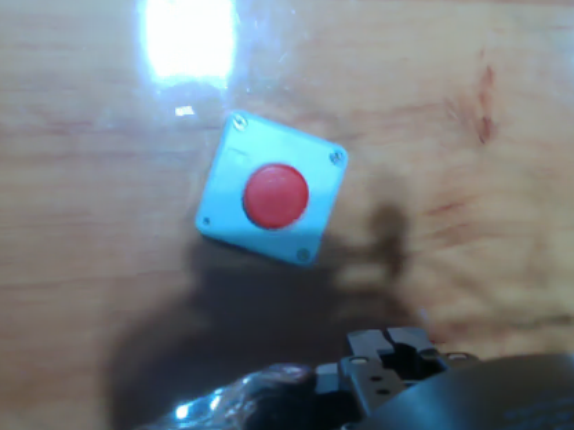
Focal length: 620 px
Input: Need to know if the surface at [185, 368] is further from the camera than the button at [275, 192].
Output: yes
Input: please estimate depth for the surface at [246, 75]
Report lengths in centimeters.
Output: roughly 40.8 cm
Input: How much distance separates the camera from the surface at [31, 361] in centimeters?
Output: roughly 41.6 cm
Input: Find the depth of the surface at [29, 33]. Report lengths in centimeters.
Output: roughly 38.8 cm
